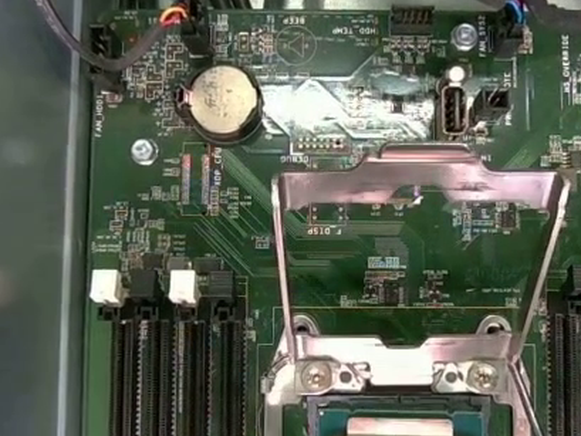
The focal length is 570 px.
Prompt: Which object, the point at (526, 425) or the point at (338, 43), has more distance to the camera?
A: the point at (526, 425) B: the point at (338, 43)
Response: B

Prompt: Which object, the point at (340, 396) or the point at (118, 2), has more distance to the camera?
A: the point at (118, 2) B: the point at (340, 396)
Response: A

Prompt: Say the depth of the point at (245, 53).
A: 29.6 cm B: 17.5 cm
Response: B

Prompt: Tell me the distance from the viewpoint to the point at (247, 257).
A: 26.4 cm B: 10.4 cm C: 16.6 cm
Response: C

Prompt: depth of the point at (509, 254)
A: 9.8 cm B: 15.8 cm
Response: B

Prompt: Distance of the point at (509, 254) relative to the point at (118, 2)?
A: 7.9 cm B: 14.8 cm C: 27.8 cm
Response: B

